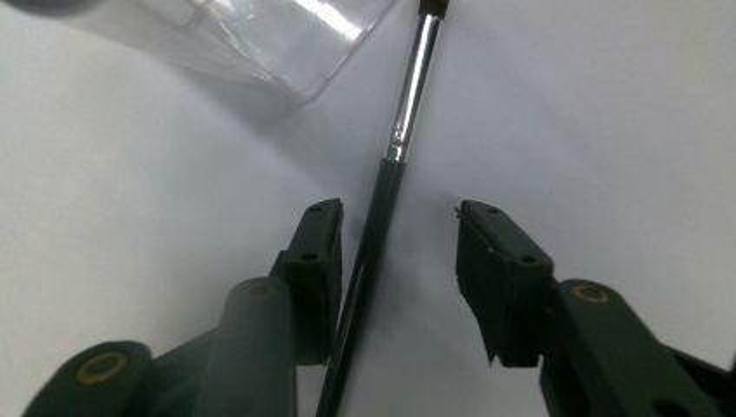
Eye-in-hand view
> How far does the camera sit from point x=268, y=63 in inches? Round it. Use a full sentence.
The photo places point x=268, y=63 at a depth of 4 inches.
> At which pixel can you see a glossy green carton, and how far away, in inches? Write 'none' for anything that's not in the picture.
none
